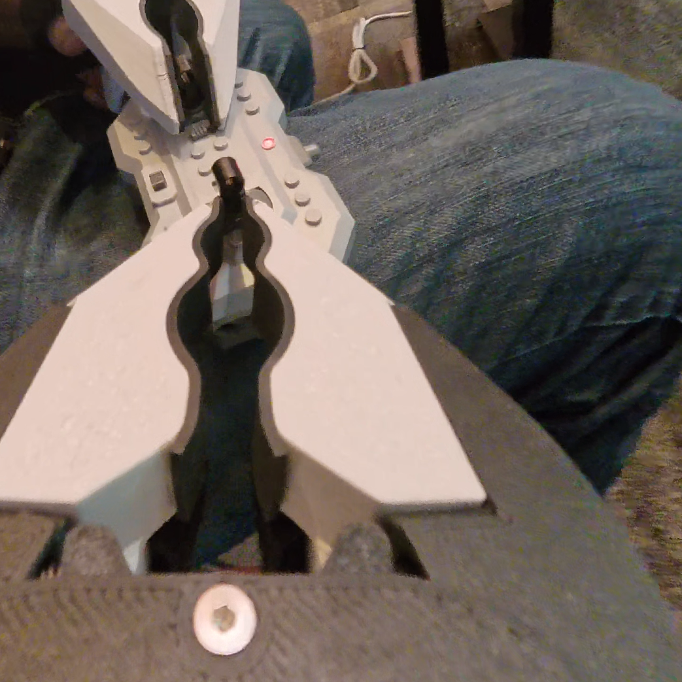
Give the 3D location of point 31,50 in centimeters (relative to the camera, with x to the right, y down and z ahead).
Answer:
(-17.9, -16.9, 25.5)

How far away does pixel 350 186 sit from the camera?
193 millimetres

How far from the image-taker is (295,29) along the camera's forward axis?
48.8 centimetres

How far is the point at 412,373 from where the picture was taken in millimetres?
87

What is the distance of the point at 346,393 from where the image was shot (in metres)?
0.082

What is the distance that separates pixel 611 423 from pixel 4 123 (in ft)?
1.083

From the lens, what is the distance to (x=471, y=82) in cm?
21.8

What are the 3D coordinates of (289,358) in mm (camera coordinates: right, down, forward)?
(-9, 2, 85)

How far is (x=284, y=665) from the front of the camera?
5.2 centimetres

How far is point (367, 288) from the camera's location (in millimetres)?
102

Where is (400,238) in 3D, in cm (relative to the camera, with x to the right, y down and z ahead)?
(1.9, -3.7, 18.8)

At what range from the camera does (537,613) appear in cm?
6.4

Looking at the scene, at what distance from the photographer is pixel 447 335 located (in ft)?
0.649
